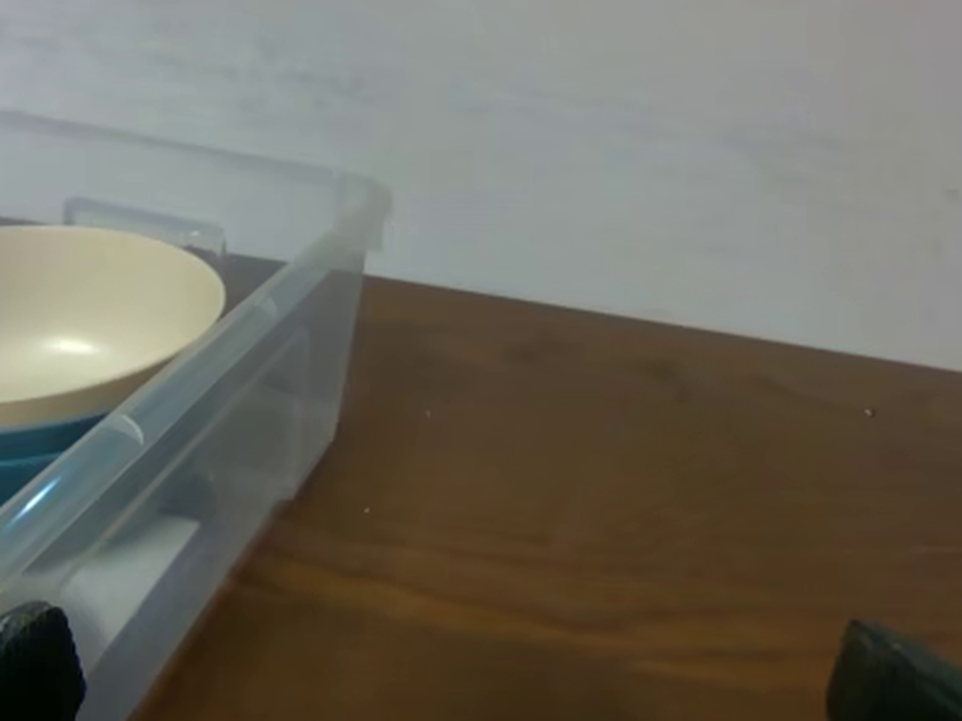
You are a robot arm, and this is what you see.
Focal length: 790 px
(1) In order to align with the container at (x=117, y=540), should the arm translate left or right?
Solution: left
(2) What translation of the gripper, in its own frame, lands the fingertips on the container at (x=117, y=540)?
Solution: left: 0.088 m / down: 0.053 m / forward: 0.103 m
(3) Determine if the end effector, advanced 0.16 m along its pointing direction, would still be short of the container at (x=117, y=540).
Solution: nope
